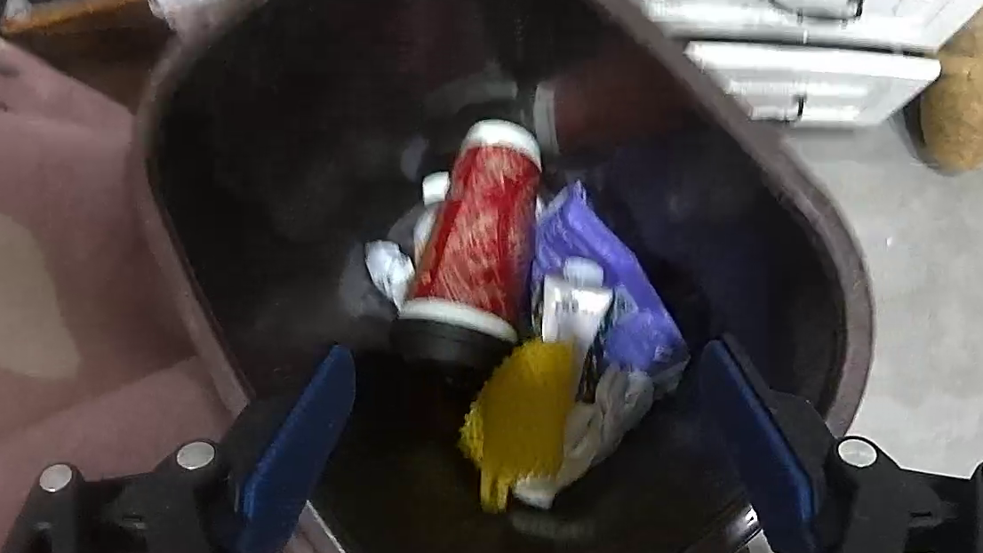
**Width across the red canister at (459, 316), please.**
~0.069 metres

**Tell me the distance from the viewpoint to the bin at (296, 127).**
~0.303 metres

**Measure the bin at (296, 127) to the purple packet at (642, 340), straight line.**
~0.258 metres

**How far does the red canister at (459, 316) lie from the point of view of this shot?**
~0.322 metres

**Could you estimate how far the purple packet at (642, 340) is from the camera?**
~0.351 metres

